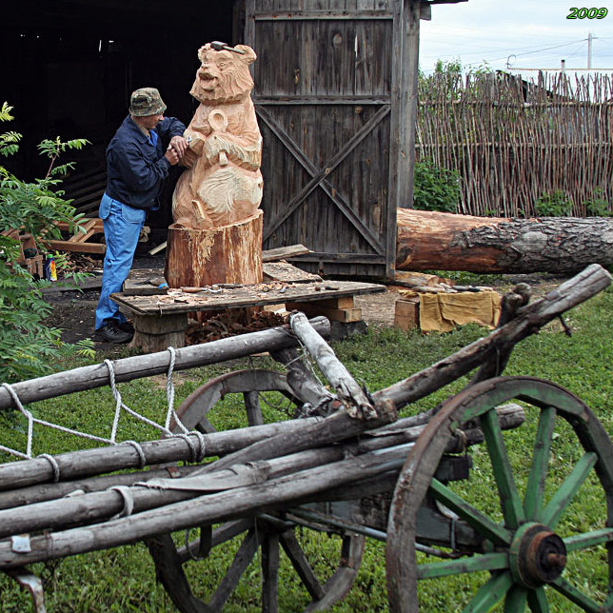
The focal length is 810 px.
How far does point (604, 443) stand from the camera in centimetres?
278

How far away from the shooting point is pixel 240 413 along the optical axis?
508cm

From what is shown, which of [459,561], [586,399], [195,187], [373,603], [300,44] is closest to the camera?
[459,561]

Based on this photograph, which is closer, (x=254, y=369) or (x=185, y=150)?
(x=254, y=369)

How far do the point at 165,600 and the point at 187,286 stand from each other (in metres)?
3.83

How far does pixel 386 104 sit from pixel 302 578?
6149 mm

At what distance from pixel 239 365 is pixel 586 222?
505 centimetres

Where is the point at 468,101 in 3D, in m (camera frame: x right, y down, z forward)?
(2.34, -2.95, 11.60)

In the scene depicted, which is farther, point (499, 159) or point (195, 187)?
point (499, 159)

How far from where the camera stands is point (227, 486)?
239 cm

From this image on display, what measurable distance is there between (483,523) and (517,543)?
0.15m

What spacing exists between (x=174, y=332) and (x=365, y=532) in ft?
13.0

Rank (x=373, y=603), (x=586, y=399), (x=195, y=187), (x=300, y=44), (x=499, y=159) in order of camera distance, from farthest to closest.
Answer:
(x=499, y=159) > (x=300, y=44) > (x=195, y=187) > (x=586, y=399) > (x=373, y=603)

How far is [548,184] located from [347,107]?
179 inches

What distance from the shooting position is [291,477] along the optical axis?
2.45 metres

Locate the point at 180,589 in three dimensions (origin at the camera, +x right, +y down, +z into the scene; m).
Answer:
(-0.45, 1.02, 2.90)

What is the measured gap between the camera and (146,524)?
219 centimetres

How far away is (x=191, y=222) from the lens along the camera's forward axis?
22.2ft

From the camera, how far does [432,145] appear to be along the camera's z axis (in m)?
11.6

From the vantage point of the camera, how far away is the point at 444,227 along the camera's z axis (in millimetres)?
8916

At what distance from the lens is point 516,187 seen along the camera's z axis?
1182 cm

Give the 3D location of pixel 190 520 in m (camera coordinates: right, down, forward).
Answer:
(-0.32, 0.60, 2.25)

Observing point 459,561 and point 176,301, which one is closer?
point 459,561
